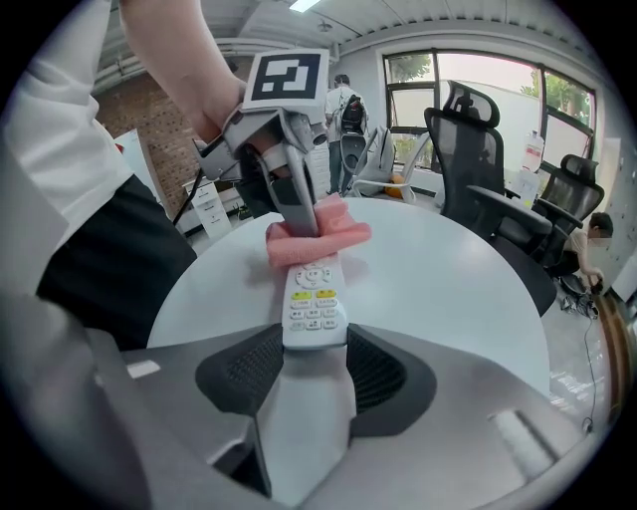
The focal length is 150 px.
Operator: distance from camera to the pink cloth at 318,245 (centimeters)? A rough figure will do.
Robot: Close to 15 centimeters.
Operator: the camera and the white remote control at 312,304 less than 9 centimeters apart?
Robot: No.
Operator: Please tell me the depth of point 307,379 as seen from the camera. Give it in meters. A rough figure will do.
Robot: That's 0.09 meters.
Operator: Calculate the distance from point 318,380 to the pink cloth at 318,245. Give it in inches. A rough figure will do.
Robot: Straight line: 4 inches.
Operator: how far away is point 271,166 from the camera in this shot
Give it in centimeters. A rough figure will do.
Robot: About 12 centimeters from the camera.
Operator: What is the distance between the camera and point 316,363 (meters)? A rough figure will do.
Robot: It's about 0.10 meters away.
